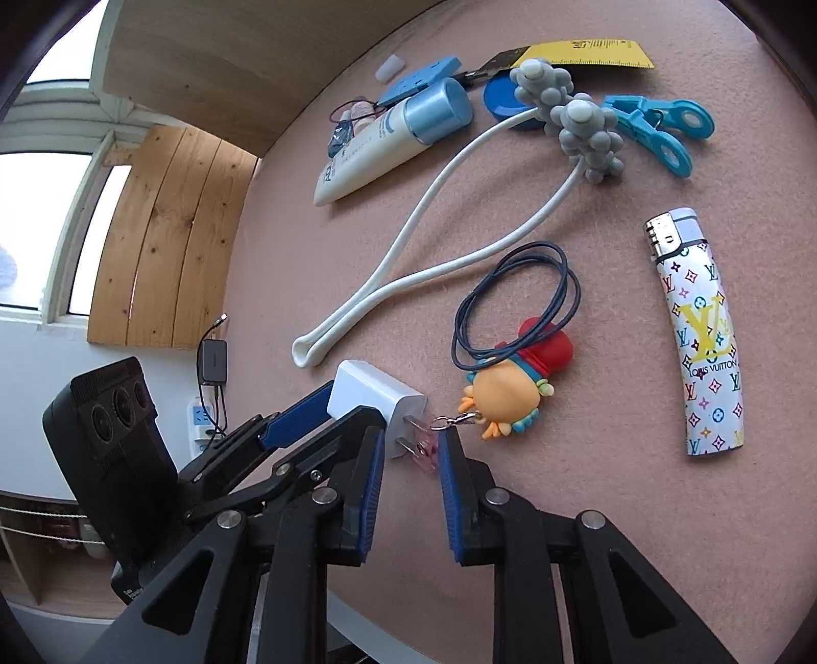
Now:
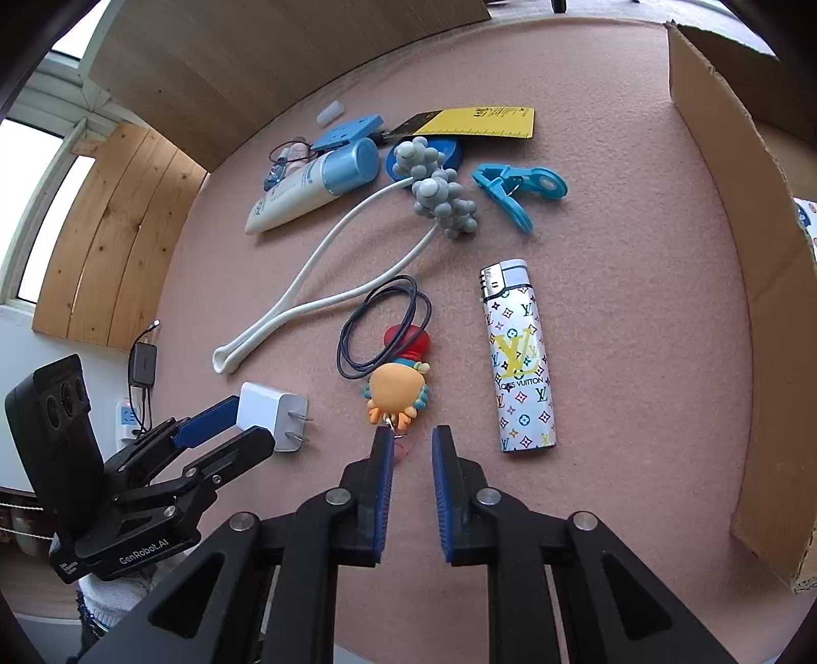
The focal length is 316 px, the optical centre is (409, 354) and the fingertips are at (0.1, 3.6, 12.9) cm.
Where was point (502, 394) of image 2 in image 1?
[693, 383]
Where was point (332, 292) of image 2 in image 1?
[444, 258]
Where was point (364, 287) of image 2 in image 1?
[490, 248]
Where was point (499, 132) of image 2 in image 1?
[615, 61]
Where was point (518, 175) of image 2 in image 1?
[656, 108]
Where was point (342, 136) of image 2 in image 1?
[416, 82]
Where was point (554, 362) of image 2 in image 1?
[738, 339]
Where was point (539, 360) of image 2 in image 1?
[731, 338]
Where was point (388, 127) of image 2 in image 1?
[470, 68]
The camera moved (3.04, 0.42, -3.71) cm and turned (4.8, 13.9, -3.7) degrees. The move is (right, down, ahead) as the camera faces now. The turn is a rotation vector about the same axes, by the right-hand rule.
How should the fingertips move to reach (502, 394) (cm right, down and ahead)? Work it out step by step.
Match in image 1: (693, 383)
Lens distortion: too large to triangulate
Depth by eye ≈ 12.0 cm
Right of the camera ≈ 3.7 cm
Down from the camera ≈ 1.6 cm
From the fingertips = (right, down, depth) − fingertips = (3.7, 1.6, 12.0) − (0.1, 3.6, 12.9) = (3.6, -2.0, -0.9) cm
Between the fingers? no
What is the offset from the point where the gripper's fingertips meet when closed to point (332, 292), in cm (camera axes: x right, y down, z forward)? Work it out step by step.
Match in image 1: (444, 258)
Lens distortion: too large to triangulate
Depth by eye ≈ 19.2 cm
Right of the camera ≈ -4.9 cm
Down from the camera ≈ -3.9 cm
From the fingertips = (right, down, depth) − fingertips = (-4.9, -3.9, 19.2) − (0.1, 3.6, 12.9) = (-5.0, -7.5, 6.3) cm
Between the fingers? no
